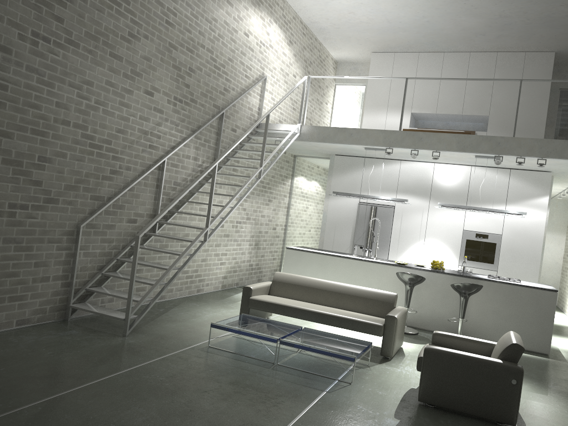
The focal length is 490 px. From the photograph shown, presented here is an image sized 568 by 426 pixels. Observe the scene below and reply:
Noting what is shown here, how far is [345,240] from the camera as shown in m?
10.5

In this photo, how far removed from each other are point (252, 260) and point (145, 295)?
15.4 feet

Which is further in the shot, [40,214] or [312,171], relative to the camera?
[312,171]

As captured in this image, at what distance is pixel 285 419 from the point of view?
3.80 metres

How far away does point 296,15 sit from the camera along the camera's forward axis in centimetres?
1086

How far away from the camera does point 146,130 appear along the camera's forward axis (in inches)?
264

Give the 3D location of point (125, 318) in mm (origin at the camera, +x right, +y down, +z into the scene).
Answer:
(-1757, 1162, 5438)

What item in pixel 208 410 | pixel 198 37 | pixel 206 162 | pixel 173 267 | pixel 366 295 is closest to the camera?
pixel 208 410

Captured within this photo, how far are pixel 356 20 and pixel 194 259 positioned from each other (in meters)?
6.44

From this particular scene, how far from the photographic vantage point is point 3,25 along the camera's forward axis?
465 centimetres

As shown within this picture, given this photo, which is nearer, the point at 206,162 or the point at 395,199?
the point at 206,162

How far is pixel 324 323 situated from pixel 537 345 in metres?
3.55

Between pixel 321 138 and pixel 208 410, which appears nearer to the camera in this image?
pixel 208 410

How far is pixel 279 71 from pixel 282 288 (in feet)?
17.2

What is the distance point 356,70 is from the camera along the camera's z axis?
44.8ft

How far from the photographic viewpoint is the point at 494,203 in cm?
944

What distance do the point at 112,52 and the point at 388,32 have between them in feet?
23.8

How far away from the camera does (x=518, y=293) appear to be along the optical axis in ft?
24.6

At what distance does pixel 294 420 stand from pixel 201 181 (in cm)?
486

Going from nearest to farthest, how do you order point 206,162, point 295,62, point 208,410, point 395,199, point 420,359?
point 208,410 < point 420,359 < point 206,162 < point 395,199 < point 295,62

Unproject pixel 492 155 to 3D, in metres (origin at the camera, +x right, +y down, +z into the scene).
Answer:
(3.50, -0.96, 8.25)

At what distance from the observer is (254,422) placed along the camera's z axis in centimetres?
366

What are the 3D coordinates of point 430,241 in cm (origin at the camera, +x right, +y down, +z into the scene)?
(293, 56, 985)
